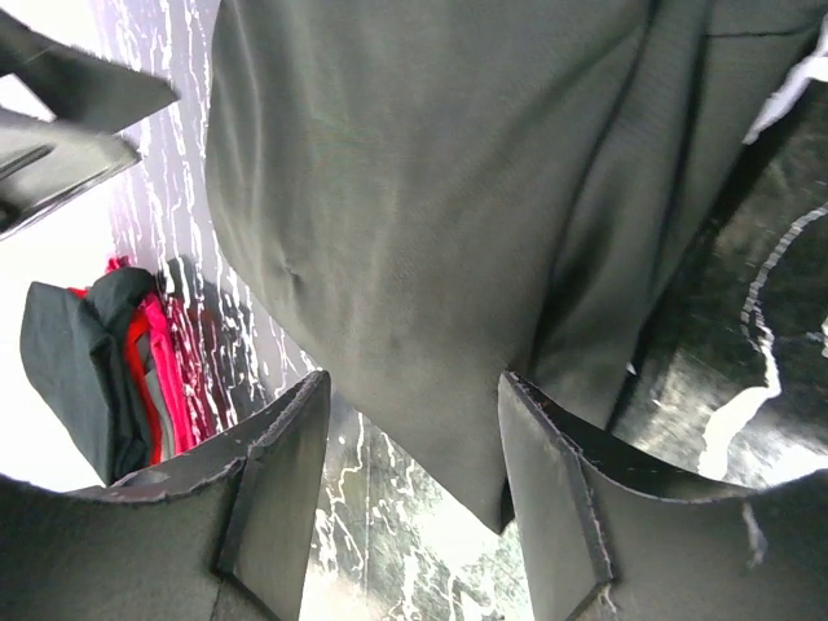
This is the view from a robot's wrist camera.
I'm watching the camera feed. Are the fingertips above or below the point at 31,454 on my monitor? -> Above
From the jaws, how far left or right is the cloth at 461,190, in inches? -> 0.6 inches right
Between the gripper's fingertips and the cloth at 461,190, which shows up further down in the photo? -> The gripper's fingertips
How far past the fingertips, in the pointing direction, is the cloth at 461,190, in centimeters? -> About 4.8 centimeters
